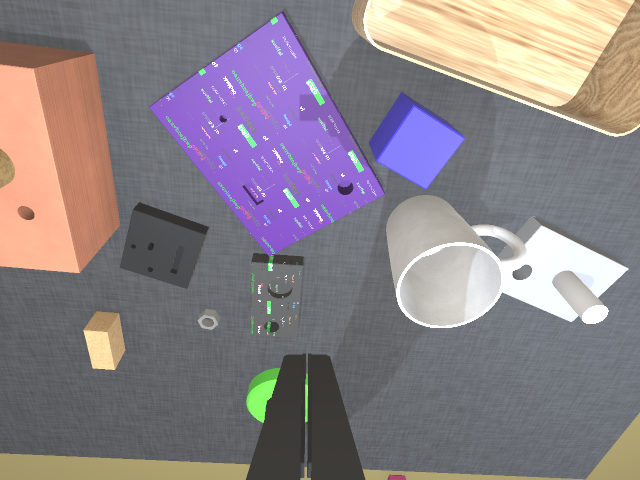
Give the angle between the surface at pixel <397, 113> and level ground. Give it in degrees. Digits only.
90
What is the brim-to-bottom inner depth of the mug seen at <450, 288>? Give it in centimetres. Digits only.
9.1
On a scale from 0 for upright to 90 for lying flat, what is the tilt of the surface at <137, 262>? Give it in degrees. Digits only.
90
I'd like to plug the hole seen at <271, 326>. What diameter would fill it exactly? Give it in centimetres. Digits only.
1.6
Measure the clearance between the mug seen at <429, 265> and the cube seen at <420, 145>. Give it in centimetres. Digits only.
2.4
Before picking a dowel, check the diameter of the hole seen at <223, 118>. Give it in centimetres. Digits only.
0.6
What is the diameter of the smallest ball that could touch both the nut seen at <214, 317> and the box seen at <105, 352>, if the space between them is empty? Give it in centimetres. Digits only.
8.7
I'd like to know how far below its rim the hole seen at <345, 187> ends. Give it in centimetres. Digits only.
1.7
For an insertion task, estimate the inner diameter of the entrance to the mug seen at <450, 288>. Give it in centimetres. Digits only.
7.6
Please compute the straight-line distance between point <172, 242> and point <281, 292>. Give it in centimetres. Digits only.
11.7
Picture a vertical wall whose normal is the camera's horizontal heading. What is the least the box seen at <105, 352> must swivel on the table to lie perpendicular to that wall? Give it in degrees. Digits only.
8
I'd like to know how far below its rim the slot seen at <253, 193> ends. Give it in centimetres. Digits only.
0.6
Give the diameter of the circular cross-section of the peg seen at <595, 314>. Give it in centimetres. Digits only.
2.2
